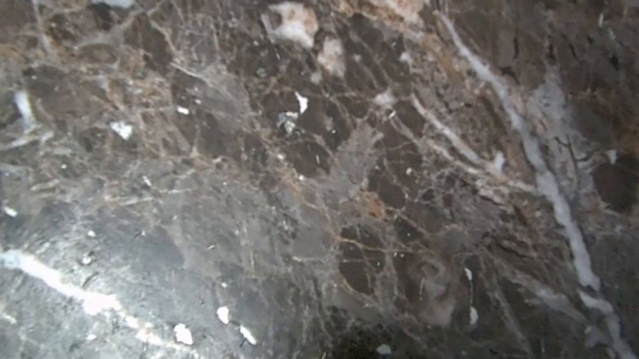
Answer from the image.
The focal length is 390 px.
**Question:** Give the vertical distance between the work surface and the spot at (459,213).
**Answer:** It's 0.0 centimetres up.

